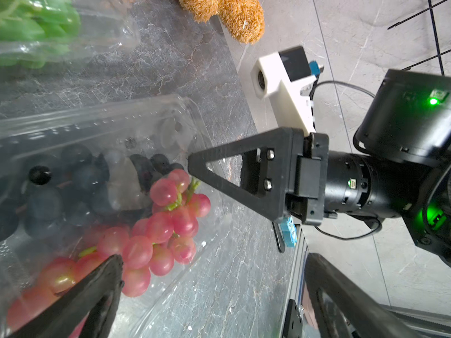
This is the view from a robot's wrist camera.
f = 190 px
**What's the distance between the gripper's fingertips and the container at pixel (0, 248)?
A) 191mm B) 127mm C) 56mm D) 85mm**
B

